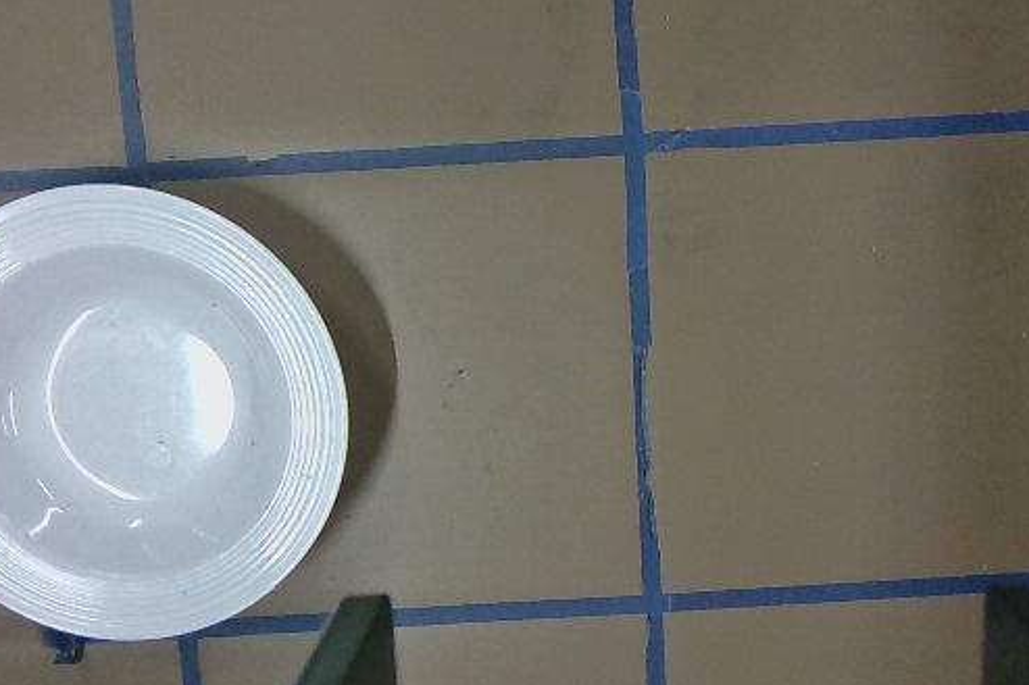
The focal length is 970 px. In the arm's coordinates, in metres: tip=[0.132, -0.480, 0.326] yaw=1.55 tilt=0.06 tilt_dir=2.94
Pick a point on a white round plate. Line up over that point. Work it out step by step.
White round plate: at (144, 398)
Where the gripper would land: (629, 342)
Gap right in the image: about -0.247 m
Gap up in the image: about -0.021 m
Image right, in the arm's axes = (cos(yaw), sin(yaw)) = (cos(1.55), sin(1.55)) = (0.021, 1.000)
Image up, in the arm's axes = (-sin(yaw), cos(yaw)) = (-1.000, 0.021)
Move = gap right * image right + gap up * image up = -0.247 * (0.021, 1.000) + (-0.021) * (-1.000, 0.021) = (0.016, -0.247) m
Goal = tip + move = (0.132, -0.480) + (0.016, -0.247) = (0.148, -0.727) m
Distance to move = sqrt(0.016^2 + (-0.247)^2) = 0.248 m
Lined up already (within 0.02 m)? 0.248 >= 0.02, so no
